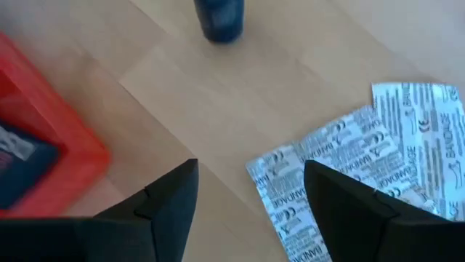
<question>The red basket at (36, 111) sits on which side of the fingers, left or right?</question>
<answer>left</answer>
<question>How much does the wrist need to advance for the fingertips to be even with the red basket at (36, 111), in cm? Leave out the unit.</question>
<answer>5.2</answer>
